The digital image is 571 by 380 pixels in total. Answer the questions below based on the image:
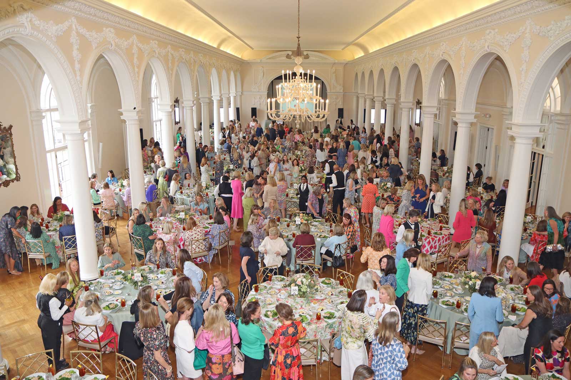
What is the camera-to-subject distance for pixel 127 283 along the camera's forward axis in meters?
6.86

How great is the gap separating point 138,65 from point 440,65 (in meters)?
8.22

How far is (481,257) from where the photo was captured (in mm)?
7336

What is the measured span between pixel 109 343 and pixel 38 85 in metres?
8.00

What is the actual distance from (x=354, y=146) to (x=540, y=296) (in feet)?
42.2

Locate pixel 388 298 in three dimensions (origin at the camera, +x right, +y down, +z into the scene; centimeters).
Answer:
(124, 131, 509)

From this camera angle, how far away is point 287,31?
1750 centimetres

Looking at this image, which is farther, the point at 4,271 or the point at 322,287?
the point at 4,271

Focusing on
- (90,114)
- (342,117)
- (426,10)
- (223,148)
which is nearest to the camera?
(426,10)

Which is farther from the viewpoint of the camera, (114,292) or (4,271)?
(4,271)

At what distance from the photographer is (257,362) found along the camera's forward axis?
16.2 feet

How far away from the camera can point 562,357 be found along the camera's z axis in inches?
190

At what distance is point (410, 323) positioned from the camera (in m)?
6.17

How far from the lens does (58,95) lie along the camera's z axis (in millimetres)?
7441

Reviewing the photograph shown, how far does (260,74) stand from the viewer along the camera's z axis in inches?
1099

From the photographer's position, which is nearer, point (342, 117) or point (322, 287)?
point (322, 287)

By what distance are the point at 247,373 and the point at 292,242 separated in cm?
394

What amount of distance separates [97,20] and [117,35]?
931 millimetres

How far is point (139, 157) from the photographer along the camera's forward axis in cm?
1083

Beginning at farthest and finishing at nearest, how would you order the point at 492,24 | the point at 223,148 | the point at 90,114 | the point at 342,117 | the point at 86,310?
the point at 342,117, the point at 223,148, the point at 90,114, the point at 492,24, the point at 86,310

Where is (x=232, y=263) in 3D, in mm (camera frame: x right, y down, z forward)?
(-1215, 1694, 9695)

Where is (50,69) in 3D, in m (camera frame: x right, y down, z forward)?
(-4.02, -2.07, 7.24)

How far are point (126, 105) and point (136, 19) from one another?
1.99m
